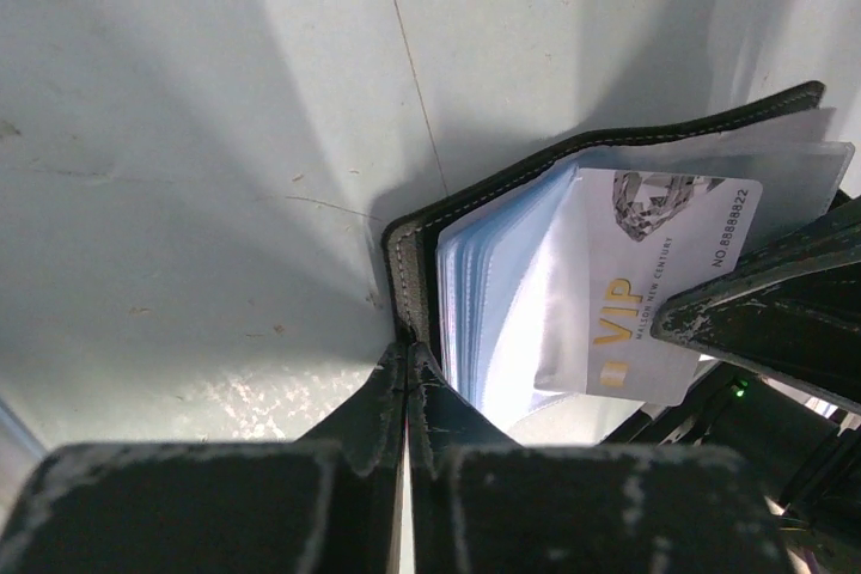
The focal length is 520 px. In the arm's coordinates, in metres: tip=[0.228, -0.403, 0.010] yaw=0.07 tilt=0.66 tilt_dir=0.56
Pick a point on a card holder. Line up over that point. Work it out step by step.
Card holder: at (414, 230)
Spot straight below the gripper: (400, 346)
Offset right in the image ≈ 0.003 m
Offset up in the image ≈ 0.040 m
Image right, in the arm's axes = (cos(yaw), sin(yaw)) = (cos(0.07), sin(0.07)) = (0.998, 0.070)
Image up, in the arm's axes = (-sin(yaw), cos(yaw)) = (-0.070, 0.998)
Move = offset right × image right + offset up × image up = 0.003 × (0.998, 0.070) + 0.040 × (-0.070, 0.998) = (0.000, 0.040) m
Target = tip + move = (0.228, -0.403) + (0.000, 0.040) = (0.228, -0.363) m
Distance to move = √(0.000² + 0.040²) = 0.040 m
Lined up before the move (within 0.02 m)? 0.040 ≥ 0.02, so no
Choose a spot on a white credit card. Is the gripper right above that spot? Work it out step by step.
White credit card: at (667, 220)
Spot straight below the gripper: (400, 346)
Offset right in the image ≈ 0.080 m
Offset up in the image ≈ 0.029 m
Image right, in the arm's axes = (cos(yaw), sin(yaw)) = (cos(0.07), sin(0.07)) = (0.998, 0.070)
Image up, in the arm's axes = (-sin(yaw), cos(yaw)) = (-0.070, 0.998)
Move = offset right × image right + offset up × image up = 0.080 × (0.998, 0.070) + 0.029 × (-0.070, 0.998) = (0.078, 0.035) m
Target = tip + move = (0.228, -0.403) + (0.078, 0.035) = (0.306, -0.368) m
Distance to move = √(0.078² + 0.035²) = 0.085 m
Lined up (within 0.02 m)? 0.085 ≥ 0.02, so no
